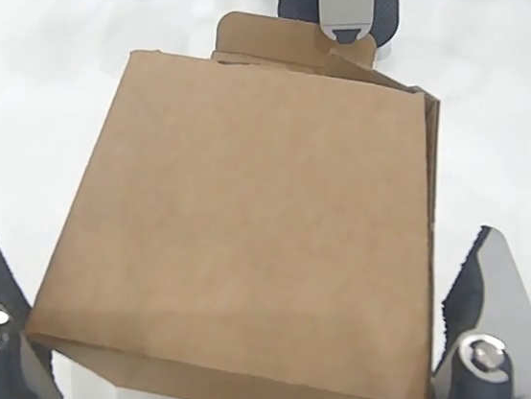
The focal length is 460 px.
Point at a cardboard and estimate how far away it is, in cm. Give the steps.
Position in the image: (242, 252)
Endpoints: (83, 179), (430, 248)
Size in the image = √((430 − 83)² + (248 − 179)²) = 354 px
Actual size ≈ 8.1 cm
Distance = focal length × actual size ÷ size in the image = 460 × 8.1 ÷ 354 = 10.5 cm
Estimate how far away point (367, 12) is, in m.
0.19
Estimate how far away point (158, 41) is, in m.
0.24
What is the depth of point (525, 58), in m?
0.24
